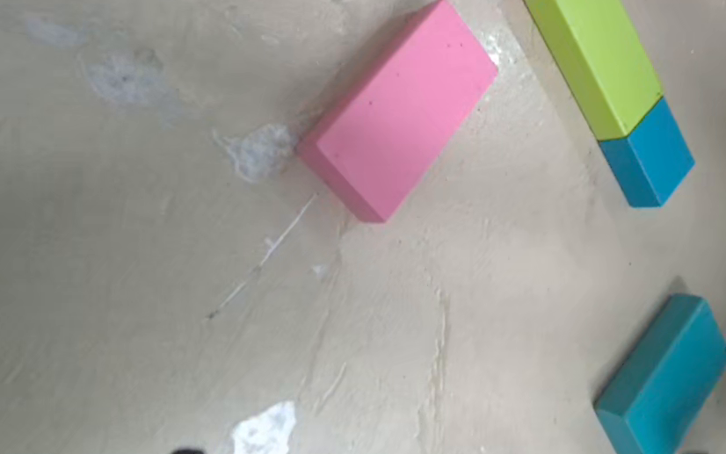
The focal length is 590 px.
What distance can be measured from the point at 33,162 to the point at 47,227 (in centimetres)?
1.3

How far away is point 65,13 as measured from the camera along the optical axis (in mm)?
139

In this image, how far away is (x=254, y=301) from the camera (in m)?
0.157

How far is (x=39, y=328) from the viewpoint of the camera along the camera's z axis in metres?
0.140

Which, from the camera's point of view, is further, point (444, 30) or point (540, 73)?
point (540, 73)

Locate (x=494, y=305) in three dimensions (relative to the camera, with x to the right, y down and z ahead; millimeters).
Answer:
(43, 23, 187)

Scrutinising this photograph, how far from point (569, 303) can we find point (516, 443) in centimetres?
4.6

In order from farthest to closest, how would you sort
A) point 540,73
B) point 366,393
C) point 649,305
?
point 649,305 > point 540,73 > point 366,393

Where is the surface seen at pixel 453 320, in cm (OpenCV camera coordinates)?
(2.9, 2.6, 18.1)

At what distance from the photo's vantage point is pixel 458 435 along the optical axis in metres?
0.182

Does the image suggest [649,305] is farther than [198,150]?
Yes

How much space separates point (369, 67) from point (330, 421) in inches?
3.61

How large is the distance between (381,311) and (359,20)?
78 mm

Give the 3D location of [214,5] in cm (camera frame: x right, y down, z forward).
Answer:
(-3.7, -5.3, 15.2)

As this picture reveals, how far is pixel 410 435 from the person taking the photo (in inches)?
6.91

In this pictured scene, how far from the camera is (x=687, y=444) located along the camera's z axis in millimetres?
227

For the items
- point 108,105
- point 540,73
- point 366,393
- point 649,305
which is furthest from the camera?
point 649,305

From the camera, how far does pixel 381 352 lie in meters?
0.171

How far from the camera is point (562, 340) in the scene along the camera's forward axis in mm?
199

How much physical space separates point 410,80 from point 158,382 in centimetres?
9.2

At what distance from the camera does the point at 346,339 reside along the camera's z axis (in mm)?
167

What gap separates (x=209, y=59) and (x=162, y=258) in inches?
1.84
